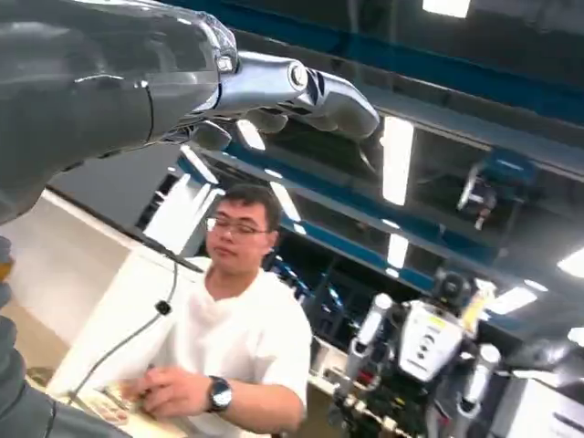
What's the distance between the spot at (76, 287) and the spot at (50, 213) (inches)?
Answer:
around 7.9 in
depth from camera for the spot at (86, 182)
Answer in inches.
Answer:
around 25.1 in
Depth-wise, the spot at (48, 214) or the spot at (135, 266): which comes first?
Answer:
the spot at (135, 266)
